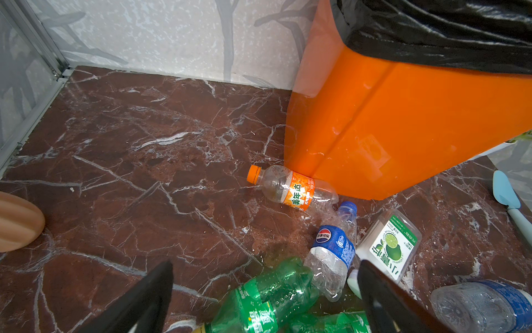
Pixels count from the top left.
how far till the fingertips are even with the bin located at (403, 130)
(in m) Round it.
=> 0.15 metres
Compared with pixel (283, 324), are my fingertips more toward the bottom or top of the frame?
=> Top
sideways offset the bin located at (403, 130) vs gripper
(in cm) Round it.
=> Right 17 centimetres
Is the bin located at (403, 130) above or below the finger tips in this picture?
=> Above
